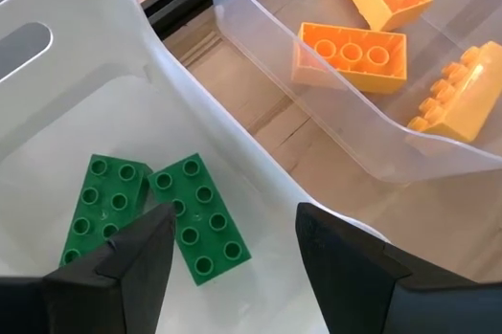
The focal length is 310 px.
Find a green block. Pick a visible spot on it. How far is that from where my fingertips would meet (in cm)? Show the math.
Where the fingertips would meet: pixel (241, 218), depth ≈ 11.0 cm
Green block: pixel (209, 239), depth ≈ 16.3 cm
Ahead = object depth − fingertip depth = 16.3 − 11.0 = 5.3 cm
Right of the fingertips ≈ -1.2 cm
Down from the fingertips ≈ 2.0 cm
Straight-line distance = √(ahead² + right² + down²) = √(5.3² + (-1.2)² + 2.0²) = 5.8 cm
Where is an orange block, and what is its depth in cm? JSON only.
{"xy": [454, 112], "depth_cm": 17.0}
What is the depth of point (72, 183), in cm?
19.3
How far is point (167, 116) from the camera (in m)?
0.205
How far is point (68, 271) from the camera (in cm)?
6.1
